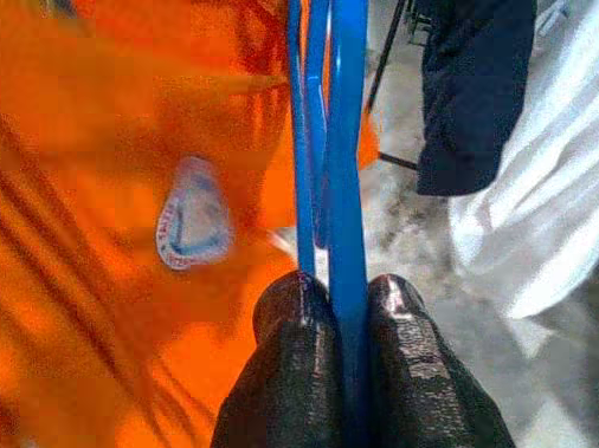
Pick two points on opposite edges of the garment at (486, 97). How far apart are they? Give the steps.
Physical span ≈ 12.5 cm
Opposite edges: (424, 97), (523, 98)
Apparent span = √((523 − 424)² + (98 − 97)²) = 99 px
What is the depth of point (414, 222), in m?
1.117
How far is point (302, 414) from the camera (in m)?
0.060
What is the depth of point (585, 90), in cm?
59.3
